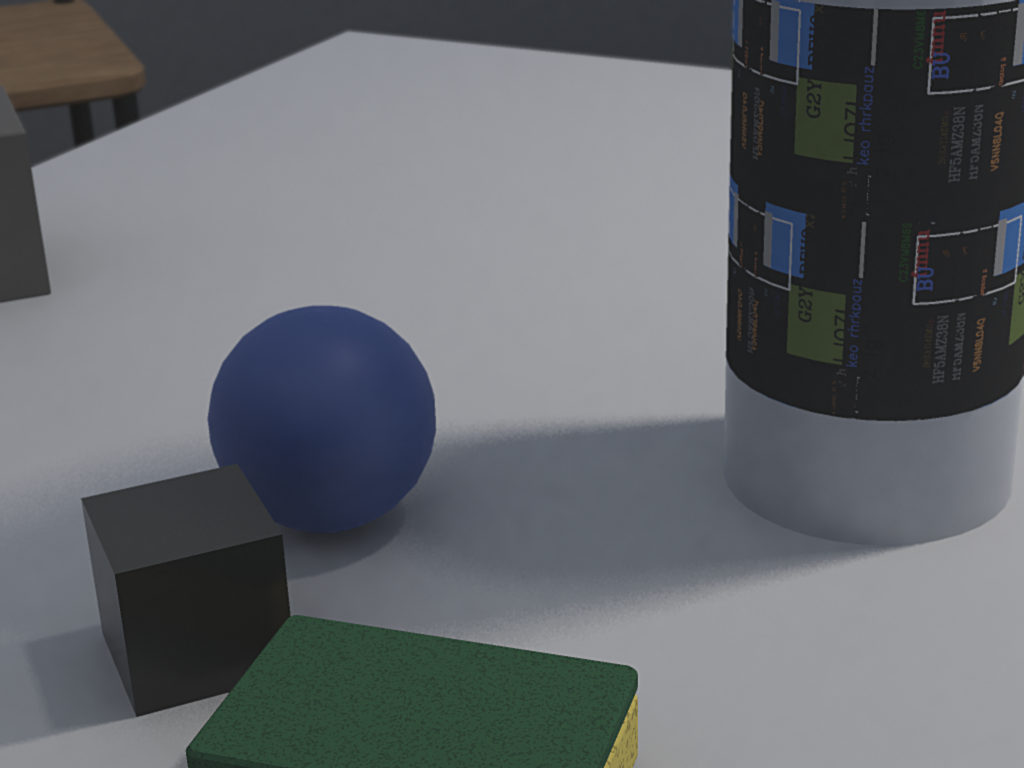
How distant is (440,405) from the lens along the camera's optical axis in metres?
0.594

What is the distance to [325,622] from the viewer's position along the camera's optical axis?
427 millimetres

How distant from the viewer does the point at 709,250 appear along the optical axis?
0.717 m

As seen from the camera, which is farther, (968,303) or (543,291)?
(543,291)

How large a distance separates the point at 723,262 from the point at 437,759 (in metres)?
0.367

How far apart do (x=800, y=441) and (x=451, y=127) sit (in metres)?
0.429

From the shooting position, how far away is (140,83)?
198.7cm

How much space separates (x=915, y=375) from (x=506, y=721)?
16.3cm

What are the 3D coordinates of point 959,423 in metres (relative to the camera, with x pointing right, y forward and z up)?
(0.125, 0.488, -0.011)

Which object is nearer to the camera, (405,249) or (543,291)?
(543,291)

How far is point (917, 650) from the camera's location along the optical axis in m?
0.453

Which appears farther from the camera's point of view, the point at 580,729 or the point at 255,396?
the point at 255,396

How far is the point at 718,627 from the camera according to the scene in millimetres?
466

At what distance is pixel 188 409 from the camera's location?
59.8 centimetres

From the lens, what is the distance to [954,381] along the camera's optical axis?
48.1 centimetres

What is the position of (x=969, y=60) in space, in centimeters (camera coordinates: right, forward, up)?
(11.6, 44.2, 8.2)

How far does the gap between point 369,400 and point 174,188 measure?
36.2 centimetres
